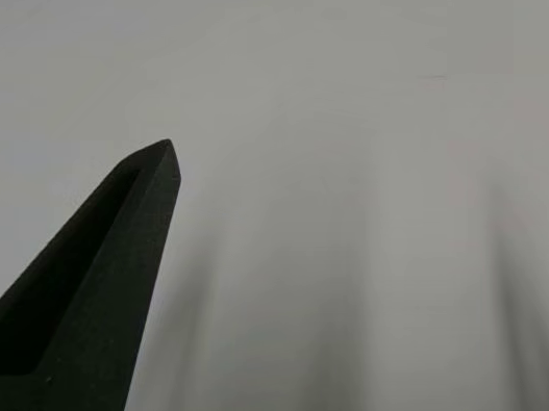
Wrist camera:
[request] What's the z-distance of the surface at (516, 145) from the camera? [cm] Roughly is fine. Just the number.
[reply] 27
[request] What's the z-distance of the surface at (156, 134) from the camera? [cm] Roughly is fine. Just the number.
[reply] 29
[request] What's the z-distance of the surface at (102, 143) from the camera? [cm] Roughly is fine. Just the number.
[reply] 29
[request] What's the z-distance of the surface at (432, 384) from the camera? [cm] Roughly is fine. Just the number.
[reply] 19
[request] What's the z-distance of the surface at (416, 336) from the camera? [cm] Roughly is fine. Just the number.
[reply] 20
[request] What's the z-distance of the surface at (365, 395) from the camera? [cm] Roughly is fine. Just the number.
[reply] 19
